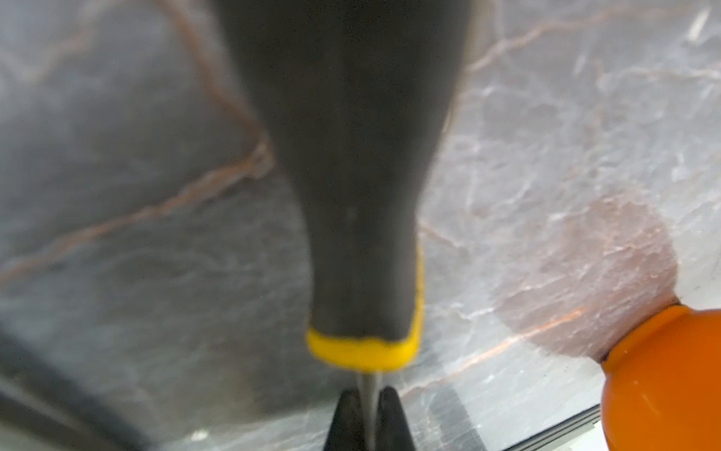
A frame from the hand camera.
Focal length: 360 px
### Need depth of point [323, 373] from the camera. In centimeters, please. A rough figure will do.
8 centimeters

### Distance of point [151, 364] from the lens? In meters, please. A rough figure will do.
0.06 meters

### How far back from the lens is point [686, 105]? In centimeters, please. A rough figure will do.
7 centimeters

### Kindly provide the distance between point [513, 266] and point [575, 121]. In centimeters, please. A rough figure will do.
4 centimeters

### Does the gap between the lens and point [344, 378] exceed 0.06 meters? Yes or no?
Yes

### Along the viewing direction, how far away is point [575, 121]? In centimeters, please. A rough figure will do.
6 centimeters

